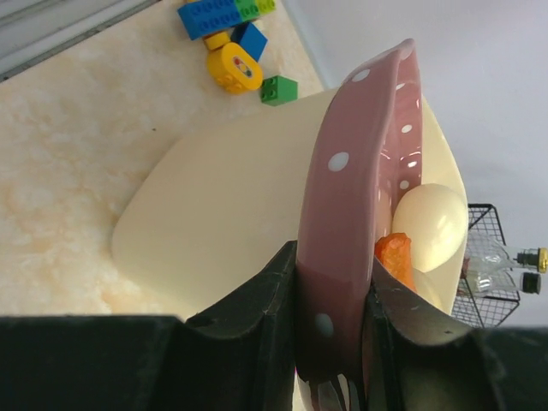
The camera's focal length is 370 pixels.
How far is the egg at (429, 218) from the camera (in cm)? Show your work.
Physical size ≈ 5.2 cm
Edges: (412, 188), (452, 256)
Size in pixels = √((452 − 412)² + (256 − 188)²) = 79 px
Distance = focal length × physical size ÷ size in pixels = 370 × 5.2 ÷ 79 = 24.4 cm
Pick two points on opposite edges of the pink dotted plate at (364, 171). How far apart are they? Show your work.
Physical size ≈ 11.0 cm
Edges: (323, 381), (389, 50)
Size in pixels = √((389 − 323)² + (381 − 50)²) = 338 px
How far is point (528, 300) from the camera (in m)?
0.797
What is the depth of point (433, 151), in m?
0.305
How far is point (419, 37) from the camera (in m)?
0.515
